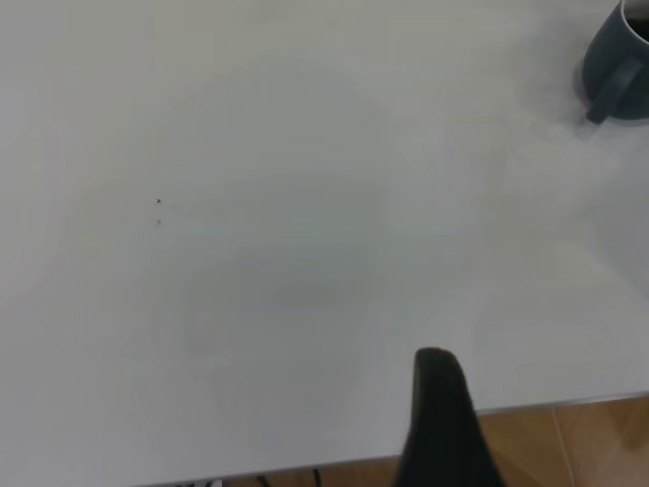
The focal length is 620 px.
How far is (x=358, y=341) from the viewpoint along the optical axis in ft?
1.61

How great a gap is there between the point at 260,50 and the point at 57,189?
0.23 m

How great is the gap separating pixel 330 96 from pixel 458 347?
26.8cm

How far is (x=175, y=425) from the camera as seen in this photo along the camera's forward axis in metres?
0.47

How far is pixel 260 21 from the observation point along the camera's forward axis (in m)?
0.64

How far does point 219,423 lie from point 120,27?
414 mm

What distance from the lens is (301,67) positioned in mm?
611

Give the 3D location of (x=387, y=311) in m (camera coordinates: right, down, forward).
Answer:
(0.046, 0.049, 0.501)

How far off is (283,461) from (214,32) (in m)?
0.42

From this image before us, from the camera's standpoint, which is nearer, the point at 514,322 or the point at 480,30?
the point at 514,322

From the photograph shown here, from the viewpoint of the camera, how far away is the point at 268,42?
625 millimetres

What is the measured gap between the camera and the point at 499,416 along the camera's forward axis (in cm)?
47.9

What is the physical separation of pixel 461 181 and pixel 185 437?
31.4cm

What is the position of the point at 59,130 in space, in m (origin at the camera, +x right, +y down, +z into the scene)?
(-0.251, -0.112, 0.580)

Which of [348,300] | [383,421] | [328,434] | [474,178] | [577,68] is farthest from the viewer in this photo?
[577,68]

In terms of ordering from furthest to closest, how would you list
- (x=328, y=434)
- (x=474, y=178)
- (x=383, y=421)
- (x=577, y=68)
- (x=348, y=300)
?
(x=577, y=68)
(x=474, y=178)
(x=348, y=300)
(x=328, y=434)
(x=383, y=421)

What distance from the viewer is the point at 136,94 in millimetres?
597

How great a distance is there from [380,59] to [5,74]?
365 mm

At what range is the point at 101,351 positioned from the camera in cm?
49.0

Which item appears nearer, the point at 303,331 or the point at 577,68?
the point at 303,331

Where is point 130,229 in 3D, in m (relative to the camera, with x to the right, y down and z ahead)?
(-0.172, -0.018, 0.535)

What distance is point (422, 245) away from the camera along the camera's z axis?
20.75 inches

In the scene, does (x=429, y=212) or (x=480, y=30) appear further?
(x=480, y=30)
